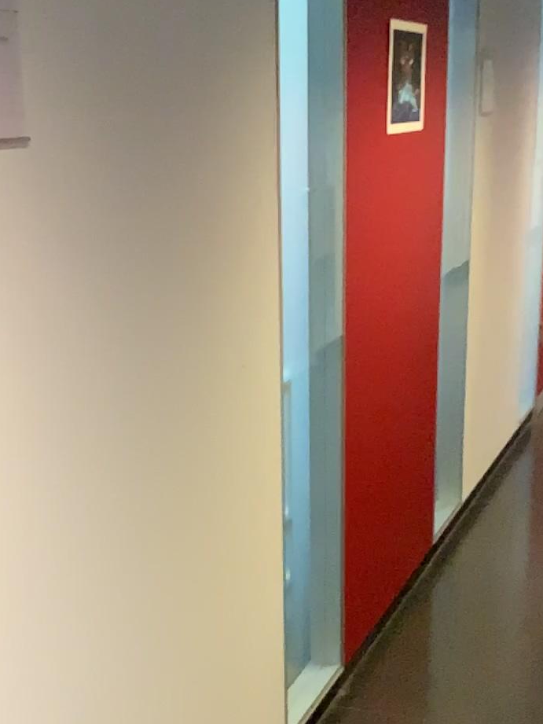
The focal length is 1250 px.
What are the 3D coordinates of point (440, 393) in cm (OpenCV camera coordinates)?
(57, 11, 423)

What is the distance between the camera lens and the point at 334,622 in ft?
11.0

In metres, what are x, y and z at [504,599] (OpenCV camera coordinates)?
(0.75, 0.76, 3.97)

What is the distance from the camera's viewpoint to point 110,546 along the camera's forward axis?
6.57 feet

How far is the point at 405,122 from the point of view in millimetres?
3613

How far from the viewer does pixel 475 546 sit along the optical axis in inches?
175

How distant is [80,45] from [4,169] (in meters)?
0.27

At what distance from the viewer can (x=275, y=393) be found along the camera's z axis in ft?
9.66

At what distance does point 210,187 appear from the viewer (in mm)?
2340

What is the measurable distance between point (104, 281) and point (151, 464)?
1.17ft

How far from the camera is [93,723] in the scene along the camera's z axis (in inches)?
77.2

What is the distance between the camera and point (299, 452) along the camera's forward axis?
10.2 ft

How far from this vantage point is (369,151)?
11.0 ft

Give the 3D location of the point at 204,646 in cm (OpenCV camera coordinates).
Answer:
(-13, 56, 243)
